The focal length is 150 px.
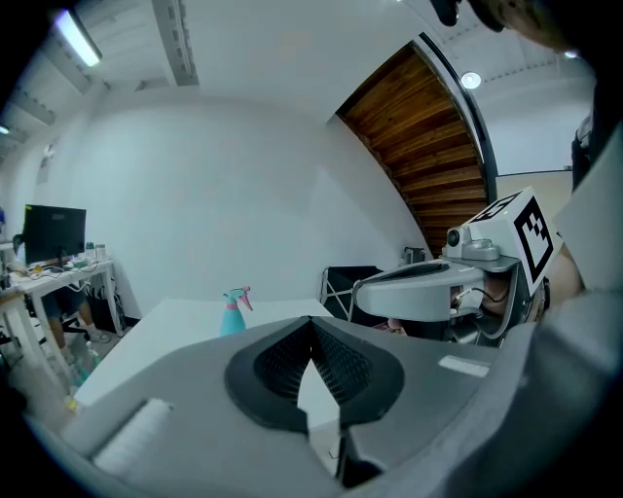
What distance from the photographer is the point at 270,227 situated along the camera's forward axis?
135.5cm

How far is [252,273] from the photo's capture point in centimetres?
133.5

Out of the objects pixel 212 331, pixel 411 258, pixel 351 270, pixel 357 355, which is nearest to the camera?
pixel 357 355

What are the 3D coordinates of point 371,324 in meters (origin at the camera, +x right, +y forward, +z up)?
(0.608, 1.332, -0.787)

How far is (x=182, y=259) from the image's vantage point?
42.30 inches

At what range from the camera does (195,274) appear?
1132 millimetres

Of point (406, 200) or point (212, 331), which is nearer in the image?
point (212, 331)

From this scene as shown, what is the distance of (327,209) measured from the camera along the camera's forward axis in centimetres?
157.6

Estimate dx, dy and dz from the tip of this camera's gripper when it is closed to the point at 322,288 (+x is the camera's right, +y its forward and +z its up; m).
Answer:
(0.116, 1.487, -0.406)

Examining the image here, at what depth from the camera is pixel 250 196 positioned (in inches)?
49.31

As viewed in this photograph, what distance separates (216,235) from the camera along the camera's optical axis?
1177 millimetres

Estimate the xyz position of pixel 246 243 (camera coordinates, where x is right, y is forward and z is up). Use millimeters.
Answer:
(-599, 1287, 35)

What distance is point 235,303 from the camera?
36.6 centimetres

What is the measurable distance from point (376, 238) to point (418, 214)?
44.50 inches

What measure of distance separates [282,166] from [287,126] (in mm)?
488

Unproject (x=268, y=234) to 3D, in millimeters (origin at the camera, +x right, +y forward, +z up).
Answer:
(-413, 1356, 119)

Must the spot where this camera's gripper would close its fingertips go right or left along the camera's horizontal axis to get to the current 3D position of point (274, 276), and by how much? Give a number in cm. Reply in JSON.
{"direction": "left", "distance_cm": 37.4}

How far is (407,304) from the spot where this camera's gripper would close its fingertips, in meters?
0.07

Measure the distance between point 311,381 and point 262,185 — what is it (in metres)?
1.43

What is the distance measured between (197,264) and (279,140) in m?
1.45

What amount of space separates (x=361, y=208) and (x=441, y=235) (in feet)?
6.09

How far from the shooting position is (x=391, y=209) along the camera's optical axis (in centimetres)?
200.1

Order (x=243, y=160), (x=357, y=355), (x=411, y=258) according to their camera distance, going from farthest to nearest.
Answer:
(x=411, y=258), (x=243, y=160), (x=357, y=355)

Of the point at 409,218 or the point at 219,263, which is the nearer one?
the point at 219,263

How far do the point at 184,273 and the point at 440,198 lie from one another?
321.5cm

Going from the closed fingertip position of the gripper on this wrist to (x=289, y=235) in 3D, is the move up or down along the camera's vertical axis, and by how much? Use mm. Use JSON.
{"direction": "up", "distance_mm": 168}

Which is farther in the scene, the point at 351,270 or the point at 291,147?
the point at 351,270
